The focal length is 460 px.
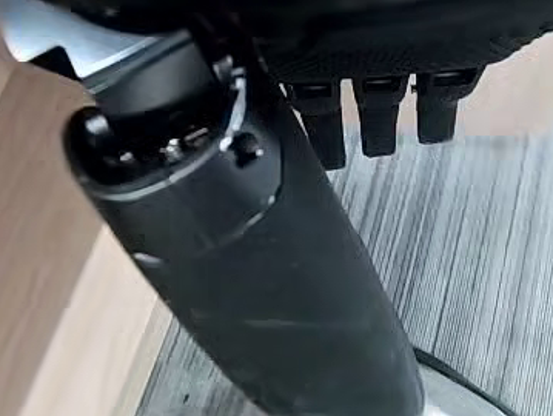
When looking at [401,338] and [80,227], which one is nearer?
[401,338]

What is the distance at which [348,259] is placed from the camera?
10.0cm

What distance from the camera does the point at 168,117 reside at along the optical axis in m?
0.07

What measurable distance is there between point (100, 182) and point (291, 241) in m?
0.03

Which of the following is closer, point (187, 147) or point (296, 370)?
point (187, 147)

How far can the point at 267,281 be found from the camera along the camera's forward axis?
0.09 metres

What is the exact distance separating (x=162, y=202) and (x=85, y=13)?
0.03m

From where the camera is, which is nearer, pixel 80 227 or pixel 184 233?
pixel 184 233

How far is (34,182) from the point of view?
0.62 meters

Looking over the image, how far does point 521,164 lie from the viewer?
2.029 ft

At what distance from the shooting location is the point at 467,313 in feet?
1.89

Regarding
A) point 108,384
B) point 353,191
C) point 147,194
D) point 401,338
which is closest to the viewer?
point 147,194

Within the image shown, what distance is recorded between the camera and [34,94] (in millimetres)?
660

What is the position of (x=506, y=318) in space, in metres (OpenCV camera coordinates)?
(0.288, 0.138, 0.565)

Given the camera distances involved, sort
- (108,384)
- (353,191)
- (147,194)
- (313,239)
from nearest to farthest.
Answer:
(147,194)
(313,239)
(108,384)
(353,191)

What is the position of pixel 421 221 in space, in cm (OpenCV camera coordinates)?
(19.9, 1.7, 62.5)

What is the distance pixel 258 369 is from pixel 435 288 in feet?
1.76

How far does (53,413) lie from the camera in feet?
1.78

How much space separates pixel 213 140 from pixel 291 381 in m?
0.07

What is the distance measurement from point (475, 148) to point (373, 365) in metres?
0.60

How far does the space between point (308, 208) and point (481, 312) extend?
1.847ft

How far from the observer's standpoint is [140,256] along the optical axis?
0.08 m

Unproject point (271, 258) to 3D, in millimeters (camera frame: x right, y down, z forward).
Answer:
(-1, 9, 86)
